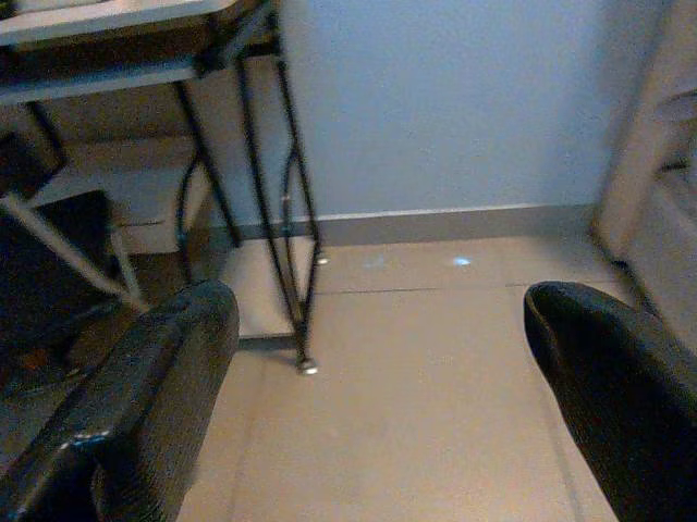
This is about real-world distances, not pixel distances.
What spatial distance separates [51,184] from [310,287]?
2.026 ft

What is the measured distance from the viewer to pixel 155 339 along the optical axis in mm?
71

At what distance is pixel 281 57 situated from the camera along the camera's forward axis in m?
0.830

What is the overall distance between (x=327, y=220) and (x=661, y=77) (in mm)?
750

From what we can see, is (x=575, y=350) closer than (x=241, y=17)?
Yes

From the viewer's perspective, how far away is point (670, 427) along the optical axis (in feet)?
0.199

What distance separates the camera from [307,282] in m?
1.039

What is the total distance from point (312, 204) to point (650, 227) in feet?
2.350

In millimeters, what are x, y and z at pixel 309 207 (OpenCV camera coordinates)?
(-97, -118, 1090)

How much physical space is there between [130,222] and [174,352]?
868 mm

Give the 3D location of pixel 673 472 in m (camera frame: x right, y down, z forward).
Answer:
(0.044, 0.030, 0.061)

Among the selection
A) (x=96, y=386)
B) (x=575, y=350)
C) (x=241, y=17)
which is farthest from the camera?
(x=241, y=17)

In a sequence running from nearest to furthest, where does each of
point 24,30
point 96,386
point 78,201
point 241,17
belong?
point 96,386 → point 24,30 → point 241,17 → point 78,201

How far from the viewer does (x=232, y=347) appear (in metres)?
0.100

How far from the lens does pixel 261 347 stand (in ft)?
3.215

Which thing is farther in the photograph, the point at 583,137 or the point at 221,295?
the point at 583,137

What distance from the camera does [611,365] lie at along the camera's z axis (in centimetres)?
7.2

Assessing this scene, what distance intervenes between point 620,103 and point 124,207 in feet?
3.362

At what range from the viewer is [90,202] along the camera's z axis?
32.38 inches

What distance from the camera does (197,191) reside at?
3.152 feet

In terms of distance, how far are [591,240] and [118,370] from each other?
120.9 centimetres

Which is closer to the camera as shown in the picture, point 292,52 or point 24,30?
point 24,30

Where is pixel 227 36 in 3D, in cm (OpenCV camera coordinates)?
(-15.0, -26.9, 54.3)
